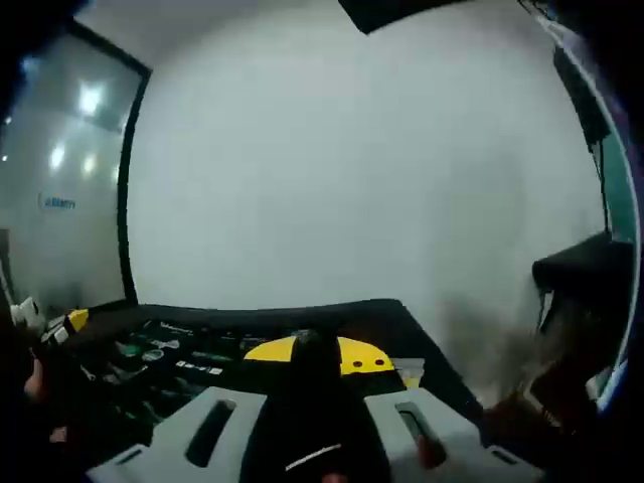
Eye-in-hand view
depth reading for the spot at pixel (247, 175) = 69.2 centimetres.
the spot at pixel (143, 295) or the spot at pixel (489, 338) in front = The spot at pixel (489, 338).
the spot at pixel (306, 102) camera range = 65.2 centimetres.
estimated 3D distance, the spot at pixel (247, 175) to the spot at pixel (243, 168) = 3.4 centimetres.
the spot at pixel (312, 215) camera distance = 67.3 centimetres.
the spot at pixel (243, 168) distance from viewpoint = 69.3 centimetres.
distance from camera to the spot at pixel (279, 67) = 65.4 centimetres.
